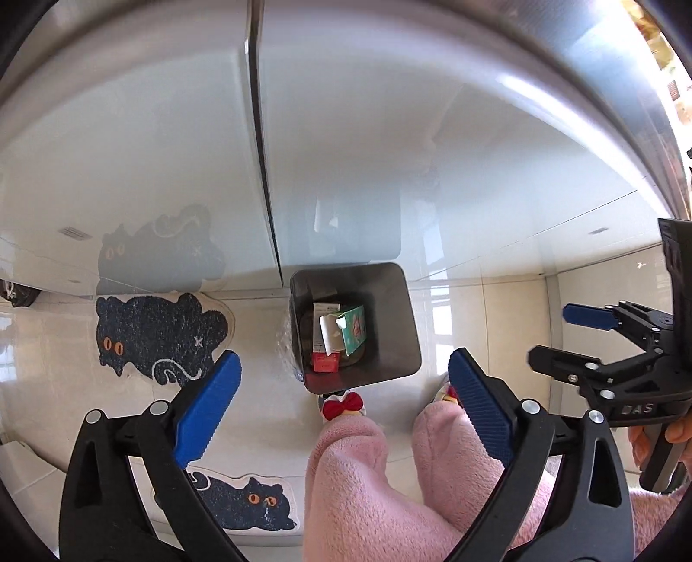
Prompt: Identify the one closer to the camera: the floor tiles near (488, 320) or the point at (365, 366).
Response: The nearer one is the point at (365, 366).

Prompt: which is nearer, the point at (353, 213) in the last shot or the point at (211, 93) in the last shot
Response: The point at (211, 93) in the last shot, by the look of it.

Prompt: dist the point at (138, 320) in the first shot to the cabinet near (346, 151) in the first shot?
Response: That's roughly 85.7 centimeters.

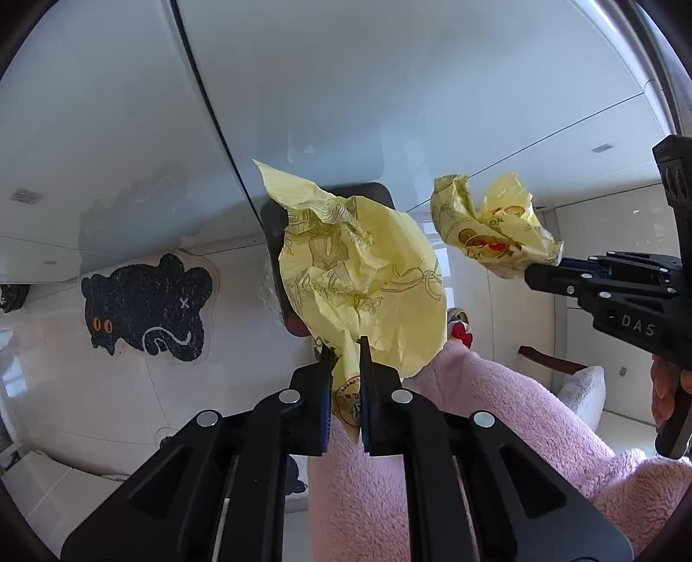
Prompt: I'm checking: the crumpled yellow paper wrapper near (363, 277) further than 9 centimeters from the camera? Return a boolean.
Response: true

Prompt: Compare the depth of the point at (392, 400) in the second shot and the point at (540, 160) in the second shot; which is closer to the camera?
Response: That's the point at (392, 400) in the second shot.

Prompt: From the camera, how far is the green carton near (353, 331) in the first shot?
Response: Estimated at 50.9 centimeters.

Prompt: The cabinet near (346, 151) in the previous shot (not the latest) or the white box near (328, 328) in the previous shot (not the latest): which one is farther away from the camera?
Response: The white box is further away.

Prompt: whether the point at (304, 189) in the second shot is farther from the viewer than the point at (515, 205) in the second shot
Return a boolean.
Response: false

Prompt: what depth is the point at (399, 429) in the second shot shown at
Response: The point at (399, 429) in the second shot shown sits about 6.6 centimeters away.

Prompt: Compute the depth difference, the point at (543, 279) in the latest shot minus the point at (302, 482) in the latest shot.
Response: That's about -57.9 centimeters.

